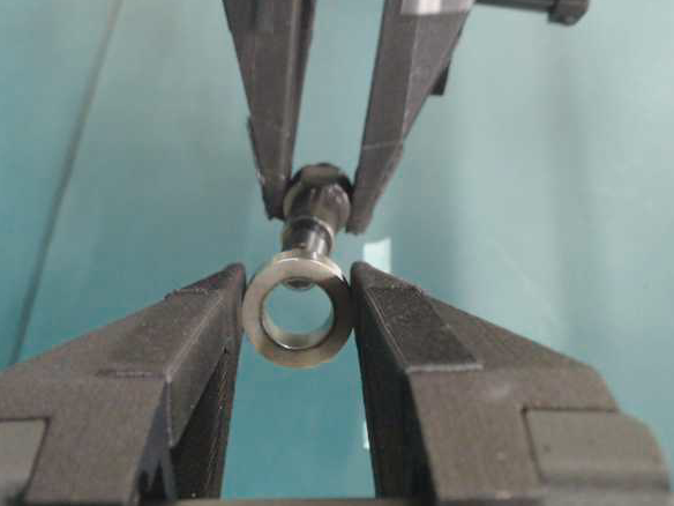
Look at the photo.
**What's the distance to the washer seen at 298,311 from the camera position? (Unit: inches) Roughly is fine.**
12in

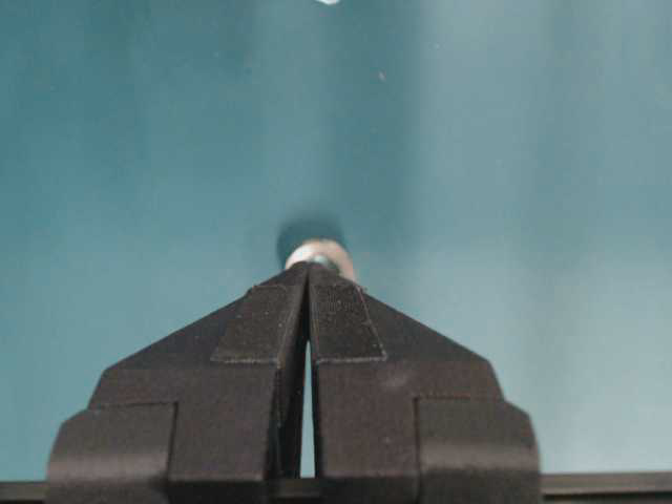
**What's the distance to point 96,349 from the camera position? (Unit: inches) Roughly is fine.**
9in

